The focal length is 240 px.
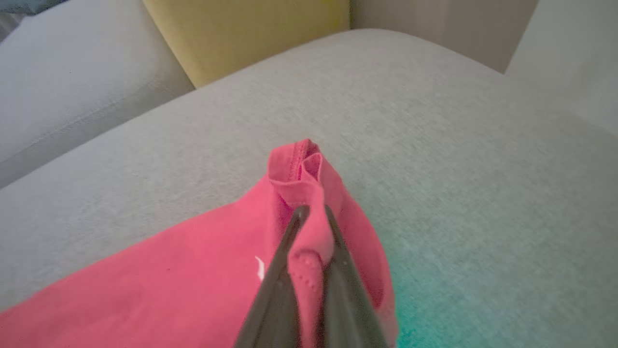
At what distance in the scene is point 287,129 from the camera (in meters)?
0.20

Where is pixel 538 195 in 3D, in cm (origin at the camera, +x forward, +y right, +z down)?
(14.0, 13.9, 0.1)

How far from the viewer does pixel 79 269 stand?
0.483 ft

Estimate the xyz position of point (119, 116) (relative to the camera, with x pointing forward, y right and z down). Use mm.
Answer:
(386, -315, -128)

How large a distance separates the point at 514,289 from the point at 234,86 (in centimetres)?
29.1

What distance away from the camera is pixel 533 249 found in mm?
123

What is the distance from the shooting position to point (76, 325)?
0.13m

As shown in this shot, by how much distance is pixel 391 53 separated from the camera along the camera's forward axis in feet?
0.85

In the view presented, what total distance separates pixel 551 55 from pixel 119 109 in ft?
2.52

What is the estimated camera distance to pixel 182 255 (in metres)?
0.14

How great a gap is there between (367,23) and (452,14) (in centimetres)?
15.6

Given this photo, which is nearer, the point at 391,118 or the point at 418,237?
the point at 418,237

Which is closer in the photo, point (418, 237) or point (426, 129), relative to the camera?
point (418, 237)

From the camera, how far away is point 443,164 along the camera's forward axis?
0.16 meters

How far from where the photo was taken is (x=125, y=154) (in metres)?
0.22

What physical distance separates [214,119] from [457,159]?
0.21 meters

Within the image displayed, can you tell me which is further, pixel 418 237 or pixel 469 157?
pixel 469 157

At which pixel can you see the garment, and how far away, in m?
[193,280], 0.132 m
